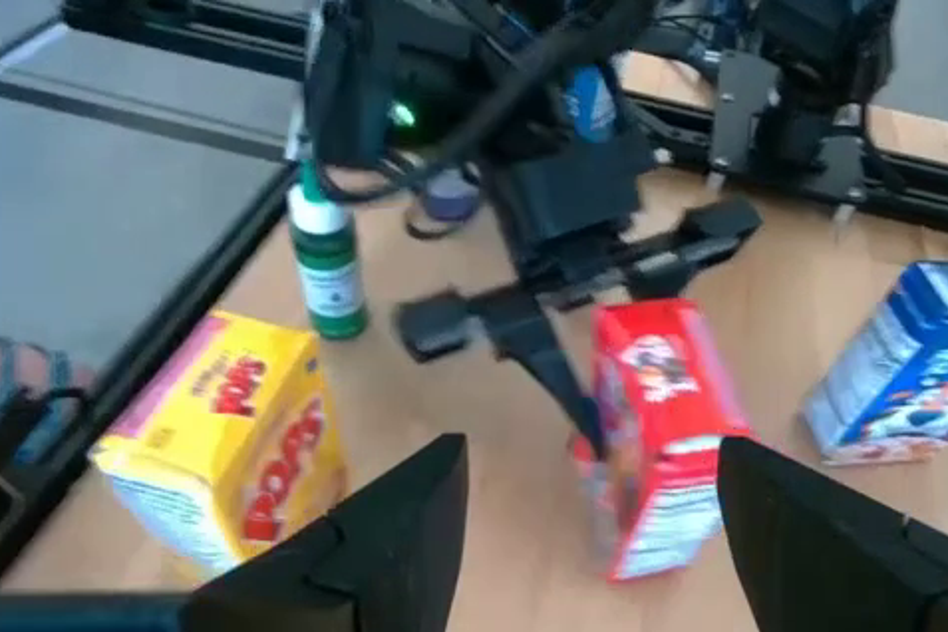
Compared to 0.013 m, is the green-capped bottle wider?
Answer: yes
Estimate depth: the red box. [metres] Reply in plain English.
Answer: I'd say 0.232 m.
